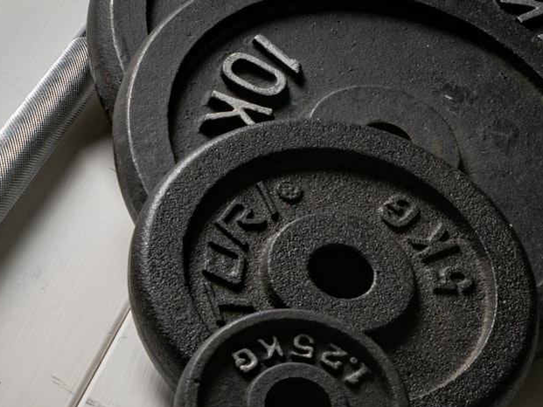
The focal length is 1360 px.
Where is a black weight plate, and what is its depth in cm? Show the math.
Position in the image: (343, 264)
Edges: (150, 197), (535, 327)
Size in the image = sqrt((535 - 150)^2 + (327 - 197)^2) = 406 px
Physical size ≈ 19.0 cm
Distance = focal length * physical size / size in the image = 1360 * 19.0 / 406 = 63.6 cm
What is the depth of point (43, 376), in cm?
64.2
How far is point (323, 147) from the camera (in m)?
0.653
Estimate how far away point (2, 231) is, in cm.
70.0
